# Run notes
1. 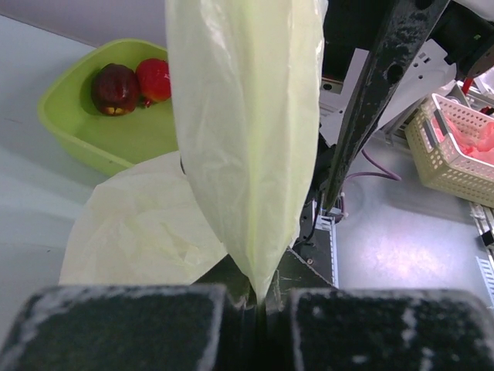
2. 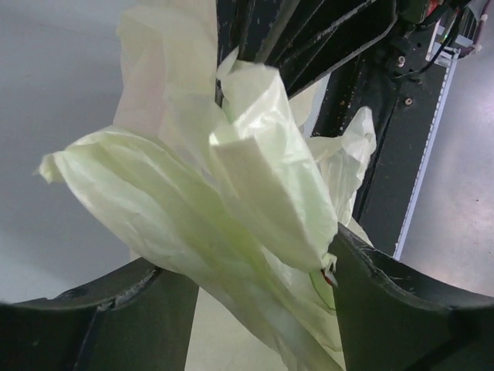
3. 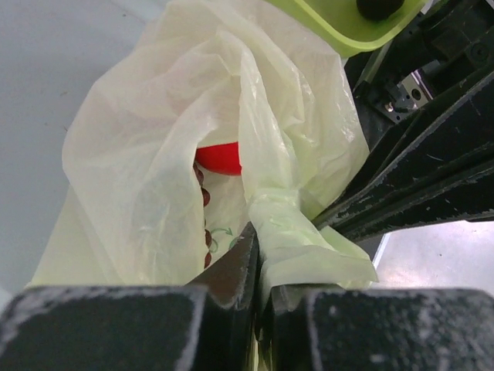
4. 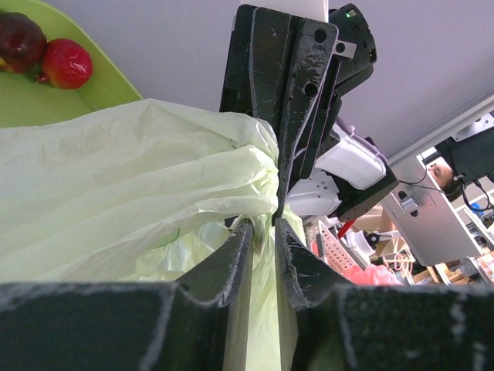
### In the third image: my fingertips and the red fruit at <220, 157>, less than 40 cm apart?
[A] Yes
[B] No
A

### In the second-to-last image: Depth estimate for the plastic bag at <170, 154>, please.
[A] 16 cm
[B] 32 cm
A

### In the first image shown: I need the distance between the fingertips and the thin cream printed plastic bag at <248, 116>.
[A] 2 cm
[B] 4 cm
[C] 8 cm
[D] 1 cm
C

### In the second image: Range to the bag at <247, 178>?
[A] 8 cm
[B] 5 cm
A

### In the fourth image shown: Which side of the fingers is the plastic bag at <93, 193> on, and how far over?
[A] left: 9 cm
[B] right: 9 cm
A

